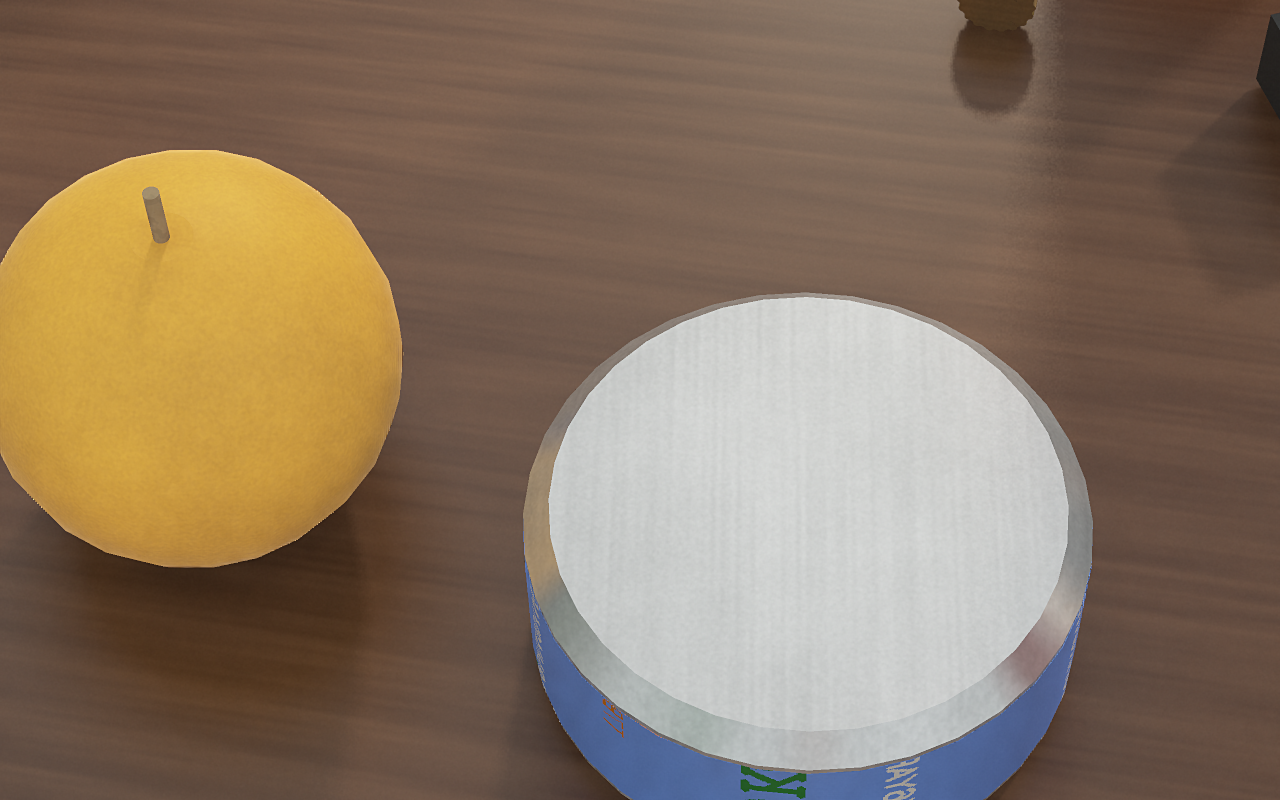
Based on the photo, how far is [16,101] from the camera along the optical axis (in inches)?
20.40

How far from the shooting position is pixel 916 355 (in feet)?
1.434

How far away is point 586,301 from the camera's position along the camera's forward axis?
489 millimetres

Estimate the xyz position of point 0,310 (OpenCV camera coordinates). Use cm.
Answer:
(-9.6, -1.3, 42.7)

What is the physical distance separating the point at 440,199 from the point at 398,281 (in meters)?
0.019

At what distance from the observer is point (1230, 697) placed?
441 mm

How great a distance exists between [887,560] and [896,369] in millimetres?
35

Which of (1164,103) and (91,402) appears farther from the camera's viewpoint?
(1164,103)

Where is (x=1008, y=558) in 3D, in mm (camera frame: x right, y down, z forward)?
(54, 23, 415)

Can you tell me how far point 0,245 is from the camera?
0.499 meters

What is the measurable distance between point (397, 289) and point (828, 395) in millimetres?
93

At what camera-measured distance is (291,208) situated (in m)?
0.431

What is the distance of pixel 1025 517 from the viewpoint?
42.0cm

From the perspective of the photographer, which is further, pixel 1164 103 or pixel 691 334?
pixel 1164 103

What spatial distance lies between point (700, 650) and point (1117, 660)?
76 millimetres

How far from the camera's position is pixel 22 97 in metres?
0.519

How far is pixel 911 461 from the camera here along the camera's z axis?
426mm

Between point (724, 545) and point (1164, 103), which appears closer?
point (724, 545)

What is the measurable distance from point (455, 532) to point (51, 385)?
2.97 inches

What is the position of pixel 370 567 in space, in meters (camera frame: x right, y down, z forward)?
(-0.043, 0.027, 0.458)

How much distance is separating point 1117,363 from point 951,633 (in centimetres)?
8.8
